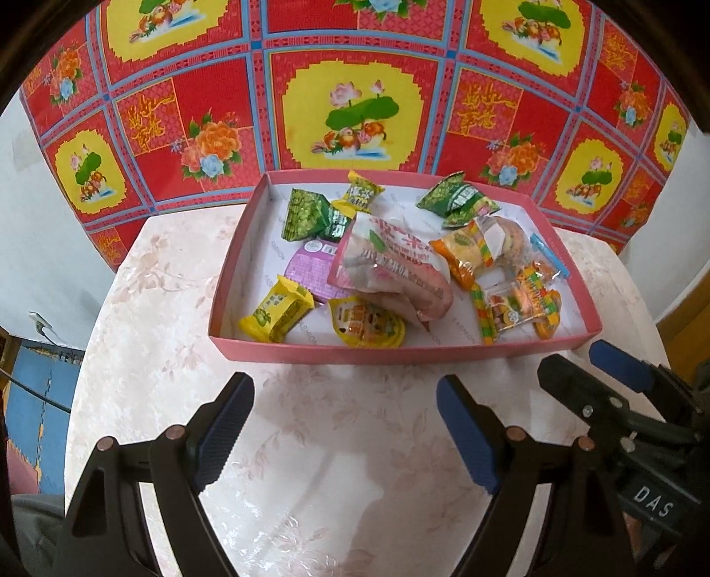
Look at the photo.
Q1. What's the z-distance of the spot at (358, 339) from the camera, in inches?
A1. 5.9 inches

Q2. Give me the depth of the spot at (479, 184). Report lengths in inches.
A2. 9.2 inches

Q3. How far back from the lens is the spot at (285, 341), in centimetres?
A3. 16.6 centimetres

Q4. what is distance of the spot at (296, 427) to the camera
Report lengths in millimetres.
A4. 138 millimetres

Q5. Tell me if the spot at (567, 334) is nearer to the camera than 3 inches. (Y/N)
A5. N

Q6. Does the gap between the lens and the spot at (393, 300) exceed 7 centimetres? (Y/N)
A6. Y

